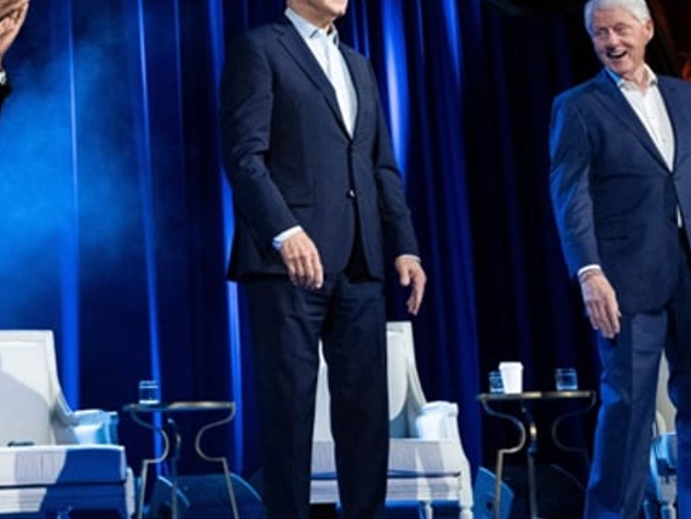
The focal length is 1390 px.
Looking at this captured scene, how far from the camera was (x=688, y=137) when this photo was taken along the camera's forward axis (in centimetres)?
352

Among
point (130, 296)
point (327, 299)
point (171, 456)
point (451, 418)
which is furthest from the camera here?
point (130, 296)

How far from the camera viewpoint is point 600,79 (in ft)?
11.6

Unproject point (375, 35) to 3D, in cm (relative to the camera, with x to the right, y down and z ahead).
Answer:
(15, -114, 711)

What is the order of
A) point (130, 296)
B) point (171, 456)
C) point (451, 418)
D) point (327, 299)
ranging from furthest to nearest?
point (130, 296)
point (171, 456)
point (451, 418)
point (327, 299)

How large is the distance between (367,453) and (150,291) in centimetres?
397

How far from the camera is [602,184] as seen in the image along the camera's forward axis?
3462 millimetres

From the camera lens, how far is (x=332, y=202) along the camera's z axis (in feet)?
9.72

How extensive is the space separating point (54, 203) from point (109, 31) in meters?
0.90

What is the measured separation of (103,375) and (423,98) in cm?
210

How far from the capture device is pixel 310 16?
311 cm

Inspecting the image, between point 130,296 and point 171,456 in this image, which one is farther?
point 130,296

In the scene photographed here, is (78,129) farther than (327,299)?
Yes

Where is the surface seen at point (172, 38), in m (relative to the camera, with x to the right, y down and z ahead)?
(-0.86, -1.10, 6.93)

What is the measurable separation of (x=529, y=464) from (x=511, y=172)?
6.57 feet

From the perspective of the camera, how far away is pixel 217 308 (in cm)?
687

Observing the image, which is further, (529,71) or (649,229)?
(529,71)

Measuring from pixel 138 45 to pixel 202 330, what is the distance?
144 centimetres

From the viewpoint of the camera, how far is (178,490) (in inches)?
215

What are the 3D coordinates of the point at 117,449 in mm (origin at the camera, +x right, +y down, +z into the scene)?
(-739, 615, 4536)

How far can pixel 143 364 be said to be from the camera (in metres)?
6.74

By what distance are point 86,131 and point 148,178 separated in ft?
1.25

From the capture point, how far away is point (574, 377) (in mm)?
5367
